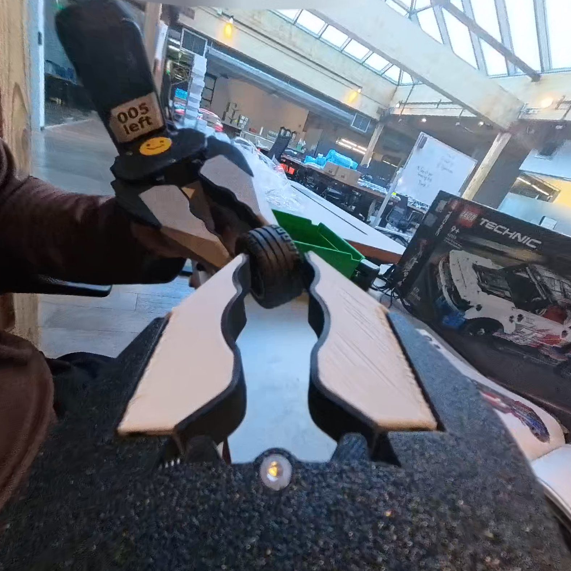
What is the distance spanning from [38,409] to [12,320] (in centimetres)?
64.8

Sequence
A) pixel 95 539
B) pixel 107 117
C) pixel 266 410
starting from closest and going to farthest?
pixel 95 539
pixel 107 117
pixel 266 410

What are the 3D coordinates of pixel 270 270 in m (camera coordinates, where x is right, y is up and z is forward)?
(-0.007, 0.007, 0.138)

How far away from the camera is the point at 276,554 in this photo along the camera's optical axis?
42 mm

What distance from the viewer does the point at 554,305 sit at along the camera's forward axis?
0.468m

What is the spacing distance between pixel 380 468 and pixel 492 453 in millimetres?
26

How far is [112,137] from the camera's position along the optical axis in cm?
21.9

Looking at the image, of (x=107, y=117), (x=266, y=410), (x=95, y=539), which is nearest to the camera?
(x=95, y=539)

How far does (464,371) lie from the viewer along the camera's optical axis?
1.684ft

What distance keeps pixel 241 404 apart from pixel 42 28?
225.67 inches

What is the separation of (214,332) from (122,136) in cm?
21.2

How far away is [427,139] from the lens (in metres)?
3.002

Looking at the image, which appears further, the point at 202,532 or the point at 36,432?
the point at 36,432

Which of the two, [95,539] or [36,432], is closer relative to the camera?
[95,539]

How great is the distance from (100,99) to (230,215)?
0.367ft

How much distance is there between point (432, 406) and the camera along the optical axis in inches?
2.69

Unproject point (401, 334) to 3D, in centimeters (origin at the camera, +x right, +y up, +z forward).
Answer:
(3.5, -1.5, 8.9)

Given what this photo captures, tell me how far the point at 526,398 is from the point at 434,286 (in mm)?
262

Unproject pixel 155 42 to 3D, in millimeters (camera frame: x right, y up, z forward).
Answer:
(-1801, 3351, 3975)

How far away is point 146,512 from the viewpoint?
1.80 inches

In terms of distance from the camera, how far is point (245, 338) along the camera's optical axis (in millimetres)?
394

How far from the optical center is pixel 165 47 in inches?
185.12
